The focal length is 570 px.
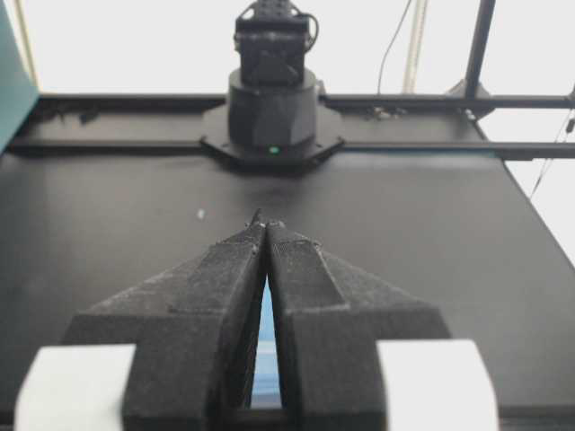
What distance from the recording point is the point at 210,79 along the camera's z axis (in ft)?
4.087

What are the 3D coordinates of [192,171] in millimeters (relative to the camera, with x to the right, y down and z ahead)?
(-113, -55, 767)

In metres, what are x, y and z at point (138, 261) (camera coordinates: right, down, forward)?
(-0.143, 0.052, 0.592)

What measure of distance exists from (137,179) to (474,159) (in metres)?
0.468

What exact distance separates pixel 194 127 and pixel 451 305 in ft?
1.670

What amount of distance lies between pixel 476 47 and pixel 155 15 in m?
0.639

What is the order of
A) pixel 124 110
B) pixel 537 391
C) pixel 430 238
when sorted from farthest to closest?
pixel 124 110 → pixel 430 238 → pixel 537 391

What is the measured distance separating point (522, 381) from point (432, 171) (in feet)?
1.219

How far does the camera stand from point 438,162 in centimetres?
79.8

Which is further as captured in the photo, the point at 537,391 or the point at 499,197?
the point at 499,197

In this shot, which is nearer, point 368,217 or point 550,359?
point 550,359

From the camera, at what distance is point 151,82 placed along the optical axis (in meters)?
1.257

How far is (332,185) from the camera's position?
0.738 m

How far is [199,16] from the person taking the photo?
3.845 feet

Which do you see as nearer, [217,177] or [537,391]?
[537,391]

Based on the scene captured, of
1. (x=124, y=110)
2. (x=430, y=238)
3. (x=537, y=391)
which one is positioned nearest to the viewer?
(x=537, y=391)

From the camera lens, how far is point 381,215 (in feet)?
2.220

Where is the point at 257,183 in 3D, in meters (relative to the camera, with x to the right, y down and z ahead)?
(-0.026, -0.037, 0.739)

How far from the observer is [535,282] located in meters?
0.569

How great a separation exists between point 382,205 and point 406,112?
0.316 metres

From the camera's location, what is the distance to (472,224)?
66.3 centimetres

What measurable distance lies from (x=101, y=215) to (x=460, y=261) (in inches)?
15.99

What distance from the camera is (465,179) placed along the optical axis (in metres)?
0.758
